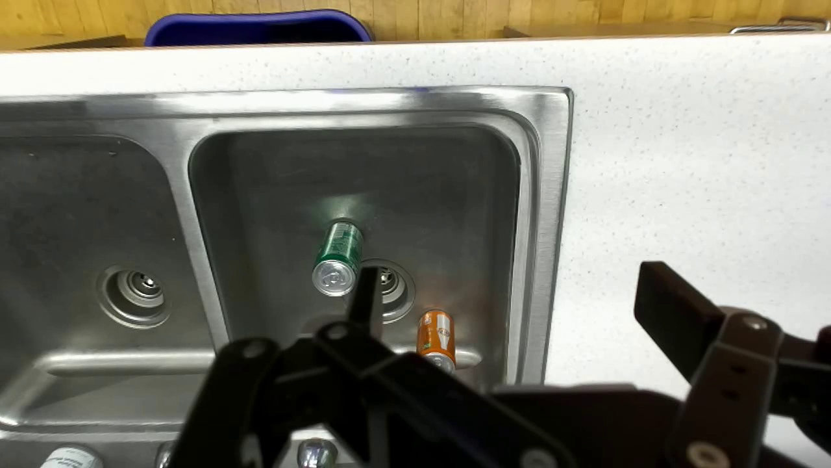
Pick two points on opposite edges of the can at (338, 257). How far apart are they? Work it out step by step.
True size ≈ 10.2 cm
Edge pixels: (329, 295), (347, 222)
Apparent size = sqrt((347 - 329)^2 + (295 - 222)^2) = 75 px
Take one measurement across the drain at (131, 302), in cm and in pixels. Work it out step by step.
True size ≈ 8.9 cm
Edge pixels: (128, 325), (137, 269)
Apparent size = sqrt((137 - 128)^2 + (325 - 269)^2) = 57 px
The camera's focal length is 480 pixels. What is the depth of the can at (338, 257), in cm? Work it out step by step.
Depth = focal length * true size / apparent size = 480 * 10.2 / 75 = 65.3 cm
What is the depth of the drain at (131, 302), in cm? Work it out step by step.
Depth = focal length * true size / apparent size = 480 * 8.9 / 57 = 74.9 cm
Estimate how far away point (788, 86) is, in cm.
45.3
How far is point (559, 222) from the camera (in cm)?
51.8
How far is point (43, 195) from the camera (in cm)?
64.5
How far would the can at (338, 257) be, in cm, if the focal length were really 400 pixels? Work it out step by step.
Depth = focal length * true size / apparent size = 400 * 10.2 / 75 = 54.4 cm
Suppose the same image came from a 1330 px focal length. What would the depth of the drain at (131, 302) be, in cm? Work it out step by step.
Depth = focal length * true size / apparent size = 1330 * 8.9 / 57 = 207.7 cm
